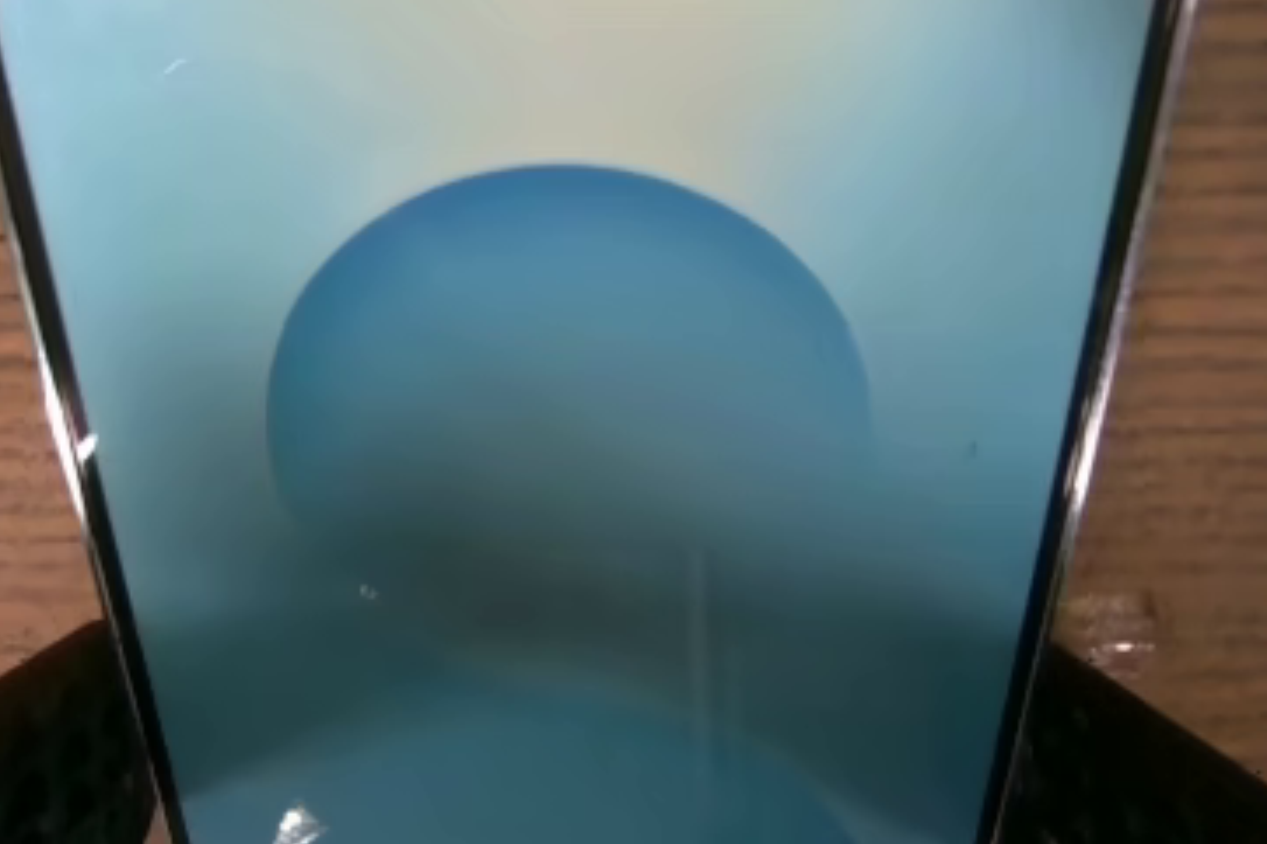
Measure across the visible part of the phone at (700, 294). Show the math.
True span ≈ 7.2 cm
Edges: (26, 294), (1121, 294)
Span in the image = 1121 − 26 = 1095 px
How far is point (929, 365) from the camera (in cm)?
7.6
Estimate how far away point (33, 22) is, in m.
0.066
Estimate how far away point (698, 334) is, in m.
0.075
